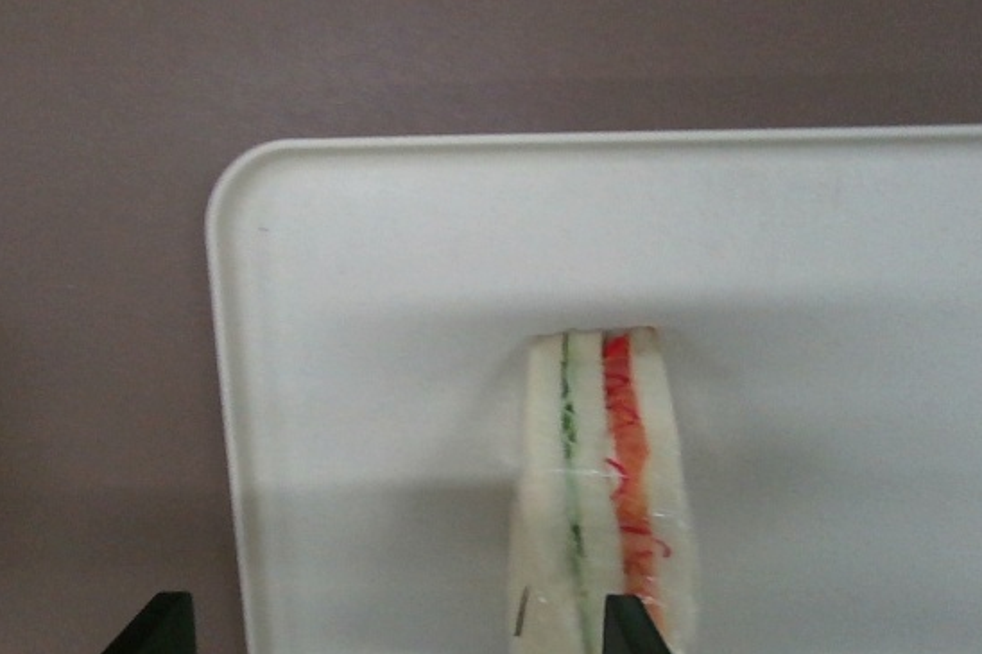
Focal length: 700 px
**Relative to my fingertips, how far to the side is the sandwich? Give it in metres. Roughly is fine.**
0.06 to the right

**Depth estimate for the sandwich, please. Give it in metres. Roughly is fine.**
0.21

